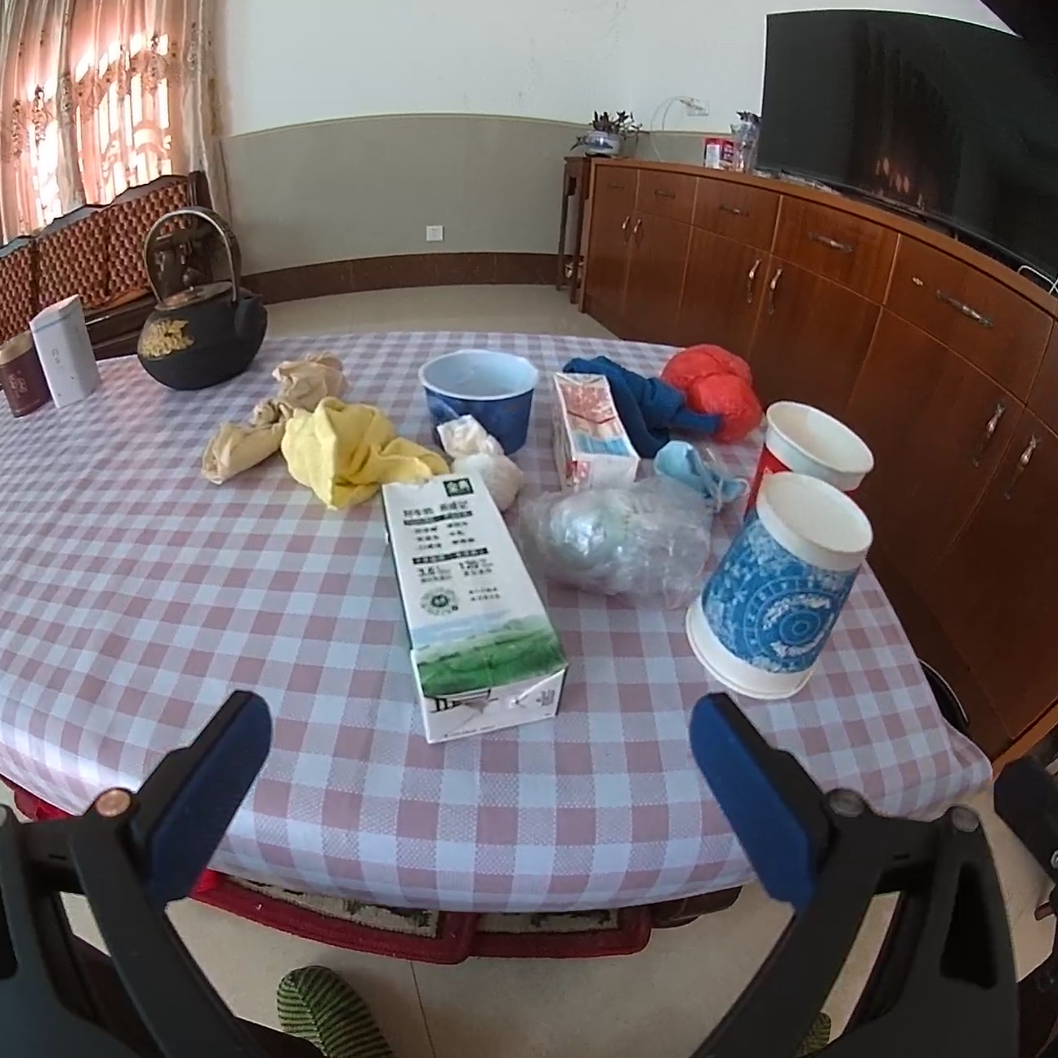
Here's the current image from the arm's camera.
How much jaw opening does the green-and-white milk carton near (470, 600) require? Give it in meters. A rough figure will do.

0.05 m

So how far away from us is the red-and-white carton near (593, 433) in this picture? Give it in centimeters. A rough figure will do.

27 cm

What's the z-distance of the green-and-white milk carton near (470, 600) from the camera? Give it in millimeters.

191 mm

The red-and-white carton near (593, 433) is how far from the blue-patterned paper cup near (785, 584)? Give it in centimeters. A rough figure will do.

14 cm

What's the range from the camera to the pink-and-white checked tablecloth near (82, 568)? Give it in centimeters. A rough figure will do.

25 cm

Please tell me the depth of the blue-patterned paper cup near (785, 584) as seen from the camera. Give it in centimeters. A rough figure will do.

16 cm

